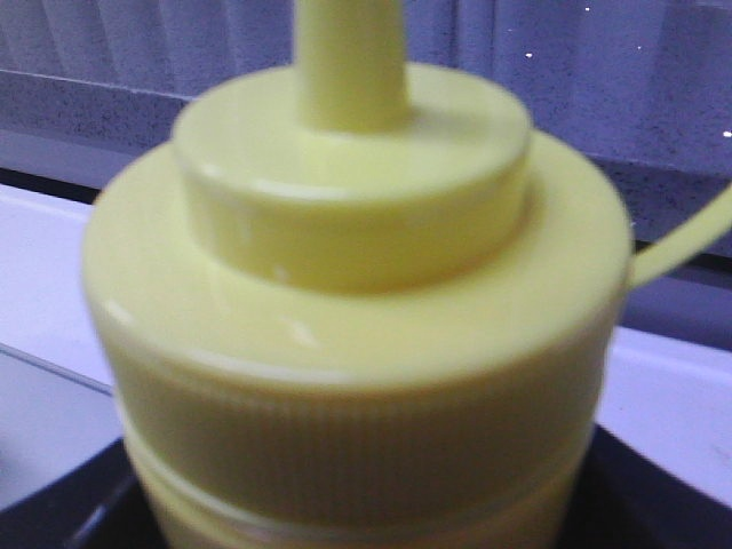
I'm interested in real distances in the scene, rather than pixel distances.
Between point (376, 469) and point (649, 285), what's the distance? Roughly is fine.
About 12 inches
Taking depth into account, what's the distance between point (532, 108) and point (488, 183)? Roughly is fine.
About 11 inches
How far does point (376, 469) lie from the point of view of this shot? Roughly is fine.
About 2 inches
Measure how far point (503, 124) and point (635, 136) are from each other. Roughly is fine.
About 10 inches
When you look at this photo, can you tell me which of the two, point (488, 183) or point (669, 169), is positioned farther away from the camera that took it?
Point (669, 169)
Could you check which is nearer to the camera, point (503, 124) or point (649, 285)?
Point (503, 124)
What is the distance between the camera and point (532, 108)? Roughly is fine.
About 12 inches
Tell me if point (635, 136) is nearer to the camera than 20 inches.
Yes
